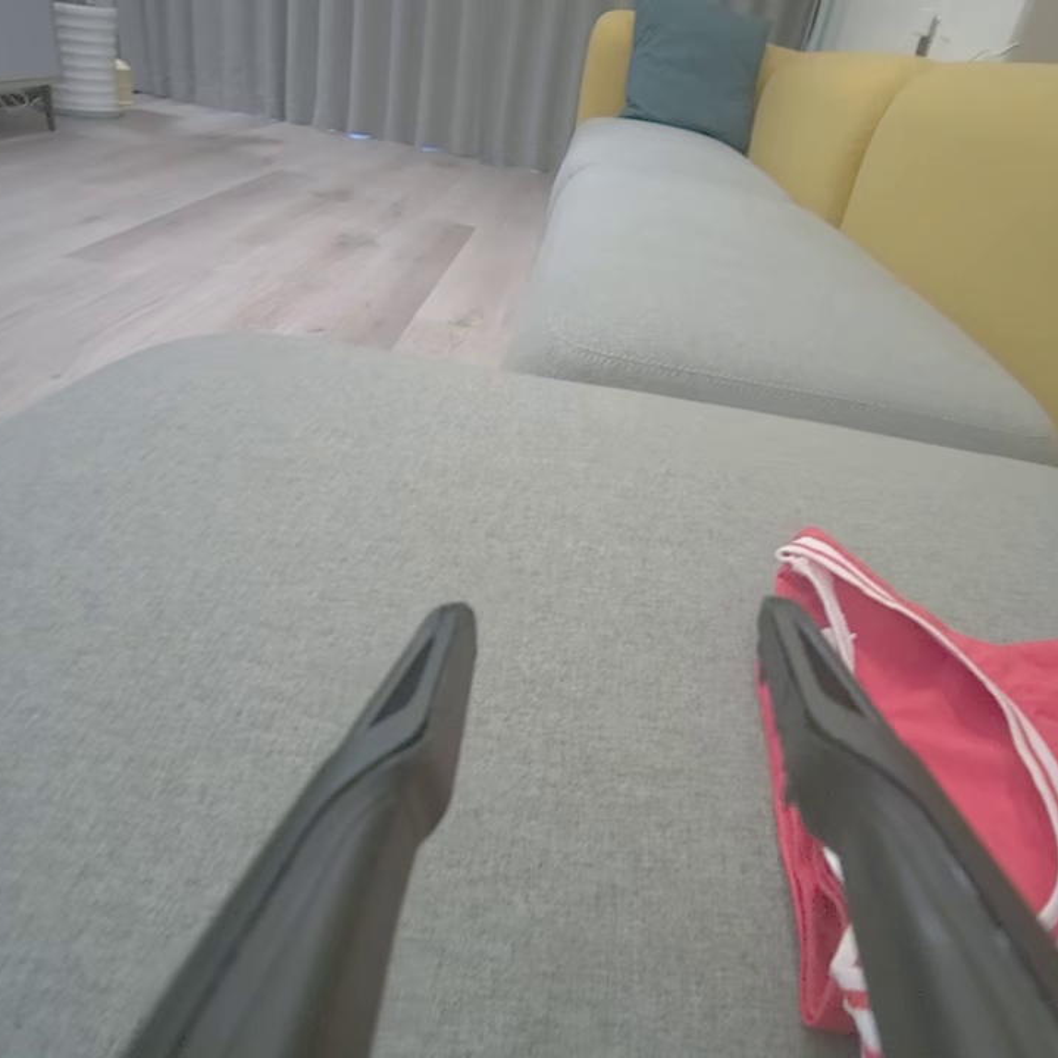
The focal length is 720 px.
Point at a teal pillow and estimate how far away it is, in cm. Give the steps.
Pixel: (701, 41)
Opposite edges: (632, 58), (755, 81)
Apparent size = sqrt((755 - 632)^2 + (81 - 58)^2) = 125 px
Actual size ≈ 43.1 cm
Depth = focal length * actual size / apparent size = 720 * 43.1 / 125 = 248.3 cm
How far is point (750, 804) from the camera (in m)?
0.220
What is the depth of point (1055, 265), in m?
0.832
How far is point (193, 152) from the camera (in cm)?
247.3
